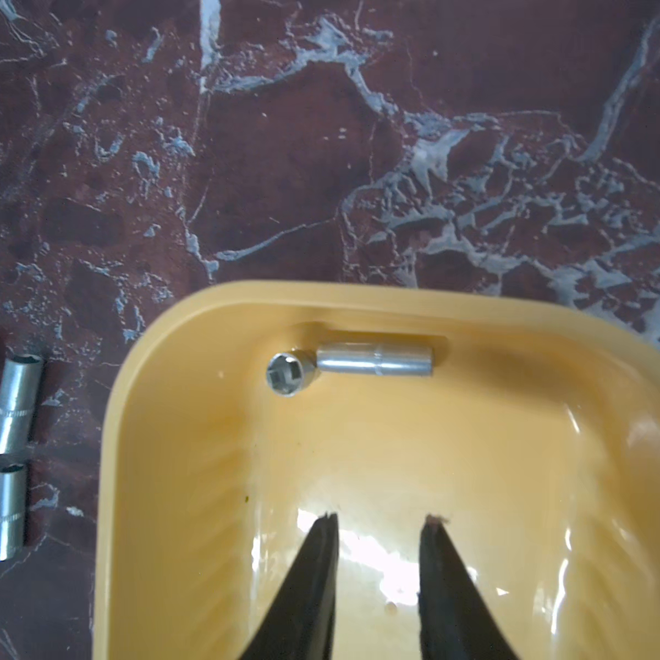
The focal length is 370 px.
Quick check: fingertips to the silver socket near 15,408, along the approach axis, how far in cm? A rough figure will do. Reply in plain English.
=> 9 centimetres from the fingertips.
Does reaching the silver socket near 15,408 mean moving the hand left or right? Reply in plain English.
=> Left.
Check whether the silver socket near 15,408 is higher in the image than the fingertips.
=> Yes.
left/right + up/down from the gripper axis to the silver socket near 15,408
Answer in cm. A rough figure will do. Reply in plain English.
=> The gripper should go 19 centimetres to the left and 3 centimetres down.
